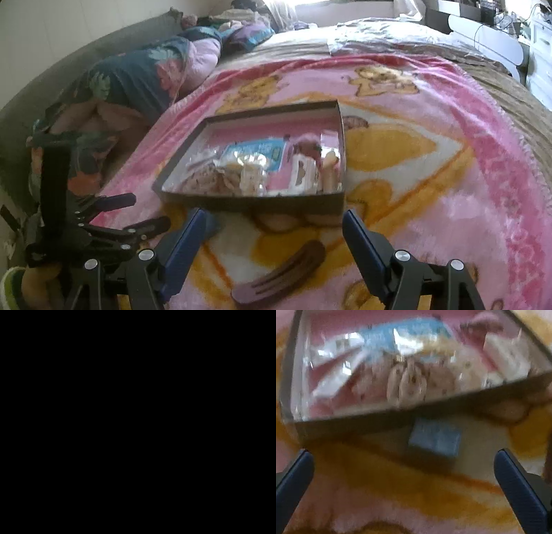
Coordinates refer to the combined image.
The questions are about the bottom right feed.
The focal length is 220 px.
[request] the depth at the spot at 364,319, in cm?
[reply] 28.7 centimeters, roughly.
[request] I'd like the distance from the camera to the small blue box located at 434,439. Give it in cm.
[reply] 17.5 centimeters, roughly.
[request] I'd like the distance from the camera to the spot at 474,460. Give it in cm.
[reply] Roughly 19.2 centimeters.
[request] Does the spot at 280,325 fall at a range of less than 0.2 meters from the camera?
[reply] no
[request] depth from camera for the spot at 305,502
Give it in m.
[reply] Looks like 0.158 meters.
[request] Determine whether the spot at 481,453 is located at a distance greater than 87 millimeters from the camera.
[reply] yes
